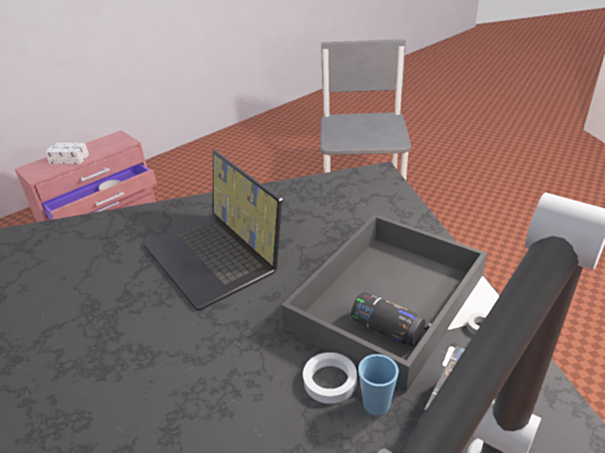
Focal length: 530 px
[request] Please determine how far apart the cup at 380,374 and the laptop at 223,239 are.
A: 61.7 centimeters
B: 126.1 centimeters
[reply] A
[request] Tell me the distance from the viewpoint to the spot at pixel 408,282.
A: 127.5 centimeters
B: 278.1 centimeters
[reply] A
[request] What's the distance from my viewpoint to the jar at 388,319?
A: 109.7 centimeters
B: 55.7 centimeters
[reply] A
[request] Tell me the distance from the viewpoint to the cup at 380,374.
A: 51.7 centimeters
B: 99.8 centimeters
C: 192.6 centimeters
[reply] B
[request] For this image, is the laptop at 223,239 less than 80 centimeters away from the camera?
A: Yes
B: No
[reply] B
